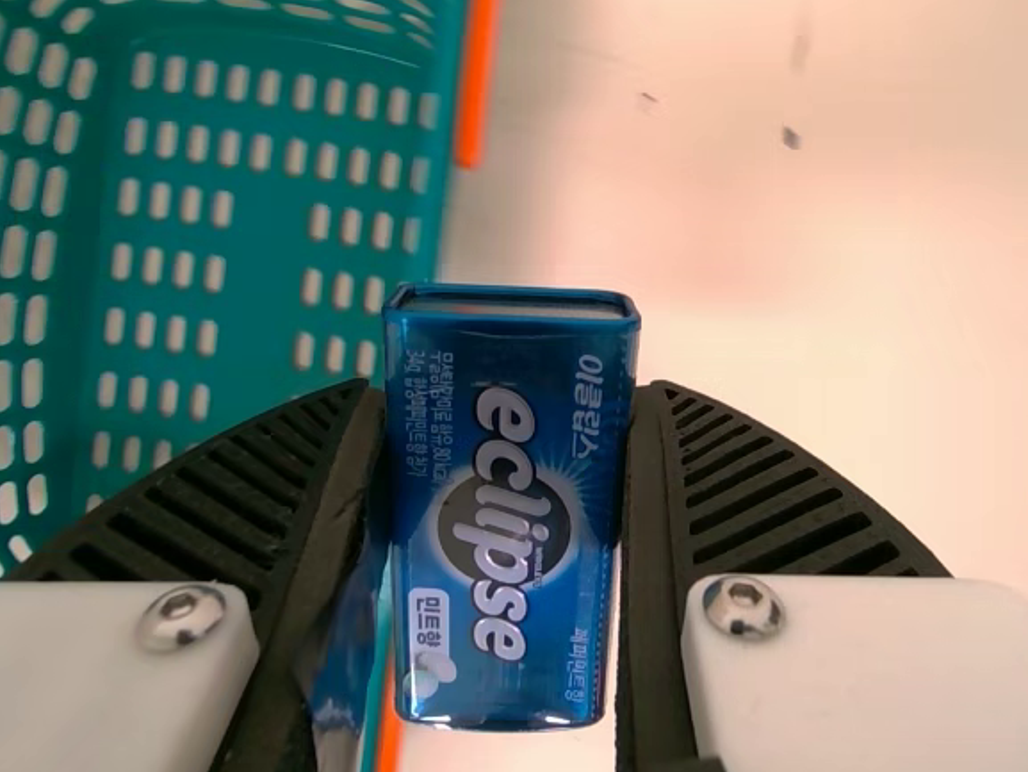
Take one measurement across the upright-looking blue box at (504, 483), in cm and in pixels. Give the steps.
Physical size ≈ 7.7 cm
Endpoints: (494, 727), (512, 289)
Apparent size = √((512 - 494)² + (727 - 289)²) = 438 px
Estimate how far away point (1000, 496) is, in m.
0.280
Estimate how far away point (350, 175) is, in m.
0.400
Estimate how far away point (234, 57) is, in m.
0.394
